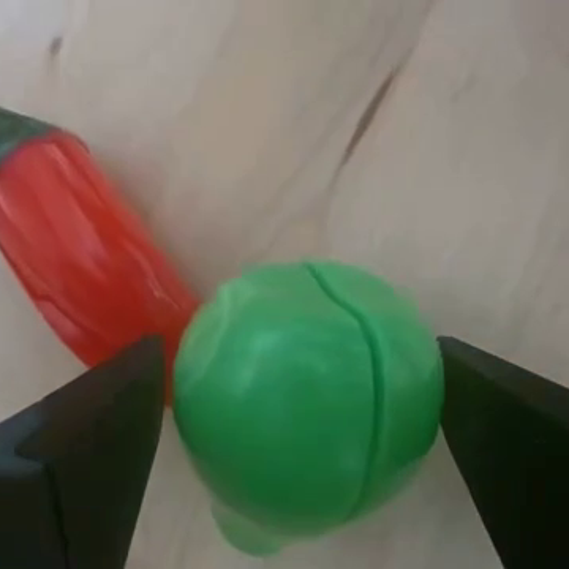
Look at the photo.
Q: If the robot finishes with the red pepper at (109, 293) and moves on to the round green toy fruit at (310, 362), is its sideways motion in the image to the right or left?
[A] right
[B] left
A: [A] right
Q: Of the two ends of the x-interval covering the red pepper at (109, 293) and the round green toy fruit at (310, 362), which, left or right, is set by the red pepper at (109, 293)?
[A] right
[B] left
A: [B] left
